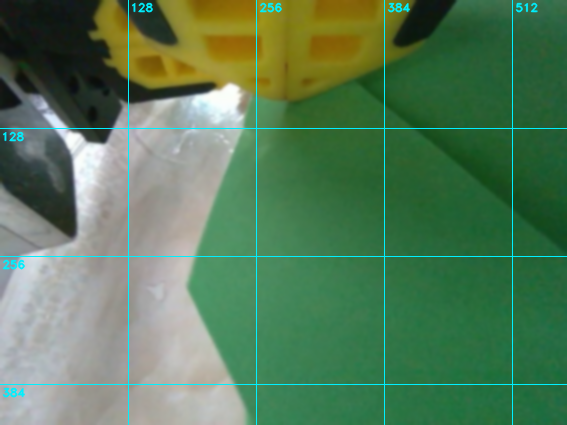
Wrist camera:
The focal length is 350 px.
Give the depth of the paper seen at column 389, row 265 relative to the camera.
60 mm
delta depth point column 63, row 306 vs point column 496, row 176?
148 mm
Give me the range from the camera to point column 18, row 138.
101 mm
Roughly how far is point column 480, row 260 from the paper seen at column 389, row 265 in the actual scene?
15 mm
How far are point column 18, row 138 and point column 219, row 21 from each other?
81 mm
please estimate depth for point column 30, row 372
201 mm
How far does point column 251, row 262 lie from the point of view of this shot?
87 mm
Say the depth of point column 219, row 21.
59 mm
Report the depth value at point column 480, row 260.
49 mm
